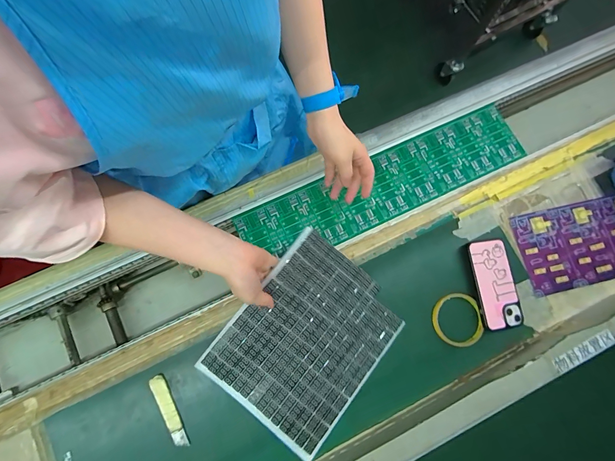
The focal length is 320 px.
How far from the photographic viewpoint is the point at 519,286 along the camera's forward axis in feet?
1.790

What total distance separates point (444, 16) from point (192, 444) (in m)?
1.751

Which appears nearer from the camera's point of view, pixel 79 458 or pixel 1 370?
pixel 79 458

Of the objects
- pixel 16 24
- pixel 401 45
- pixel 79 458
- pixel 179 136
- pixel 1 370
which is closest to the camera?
pixel 16 24

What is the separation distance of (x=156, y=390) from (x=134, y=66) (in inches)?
18.32

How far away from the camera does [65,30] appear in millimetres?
173

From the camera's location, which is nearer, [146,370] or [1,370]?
[146,370]

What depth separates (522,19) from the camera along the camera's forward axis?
1.433 m

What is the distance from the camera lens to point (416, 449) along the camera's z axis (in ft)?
1.944

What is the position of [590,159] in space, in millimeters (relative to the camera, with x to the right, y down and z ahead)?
(537, -135, 607)

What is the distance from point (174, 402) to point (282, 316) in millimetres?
211

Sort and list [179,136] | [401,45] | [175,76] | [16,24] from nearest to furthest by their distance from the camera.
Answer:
1. [16,24]
2. [175,76]
3. [179,136]
4. [401,45]

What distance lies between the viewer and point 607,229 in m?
0.575

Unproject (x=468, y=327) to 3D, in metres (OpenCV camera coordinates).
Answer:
(0.264, 0.159, 0.525)

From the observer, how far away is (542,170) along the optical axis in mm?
595

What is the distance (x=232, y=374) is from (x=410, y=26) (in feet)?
5.679

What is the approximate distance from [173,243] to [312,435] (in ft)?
1.136

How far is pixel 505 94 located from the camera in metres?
0.648

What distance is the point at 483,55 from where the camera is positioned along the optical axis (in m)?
1.658

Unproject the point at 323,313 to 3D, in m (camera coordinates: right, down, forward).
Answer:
(0.025, 0.131, 0.505)

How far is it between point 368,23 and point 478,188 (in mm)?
1477

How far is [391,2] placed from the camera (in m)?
1.597

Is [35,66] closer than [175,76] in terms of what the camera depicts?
Yes
